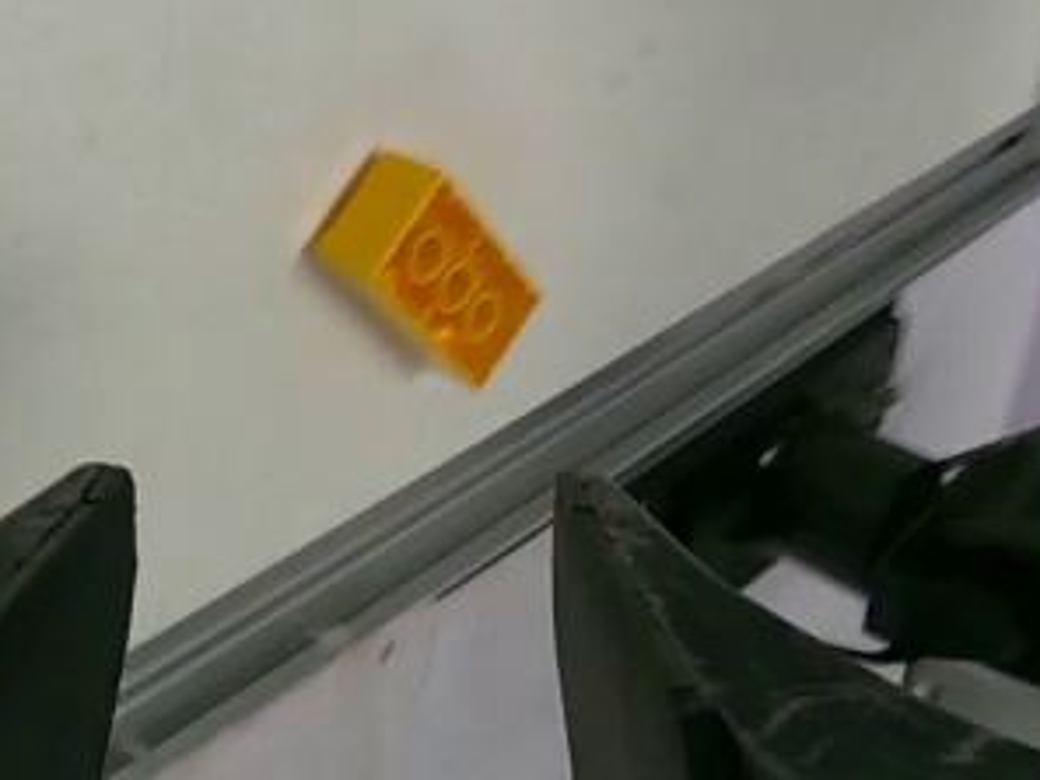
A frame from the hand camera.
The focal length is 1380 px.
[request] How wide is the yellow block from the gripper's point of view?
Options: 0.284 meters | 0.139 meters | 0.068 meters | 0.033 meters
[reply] 0.033 meters
